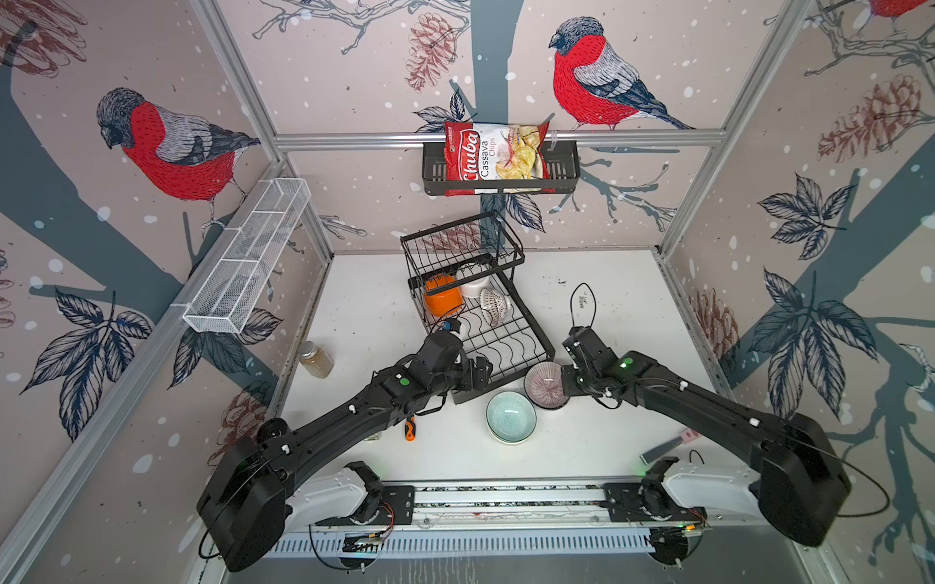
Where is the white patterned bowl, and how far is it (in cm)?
(496, 305), 95.2 cm
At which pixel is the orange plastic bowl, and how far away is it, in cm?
(442, 296), 99.3 cm
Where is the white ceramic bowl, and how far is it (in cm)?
(476, 288), 104.9 cm
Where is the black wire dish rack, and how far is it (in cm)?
(459, 281), 82.5 cm
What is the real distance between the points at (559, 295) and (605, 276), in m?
0.179
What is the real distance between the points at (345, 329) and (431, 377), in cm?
53.3
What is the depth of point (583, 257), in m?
1.223
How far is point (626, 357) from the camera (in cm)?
61.5
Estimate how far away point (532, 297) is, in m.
1.104
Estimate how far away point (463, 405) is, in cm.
87.5
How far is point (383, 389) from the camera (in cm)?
56.4
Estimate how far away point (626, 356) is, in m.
0.623
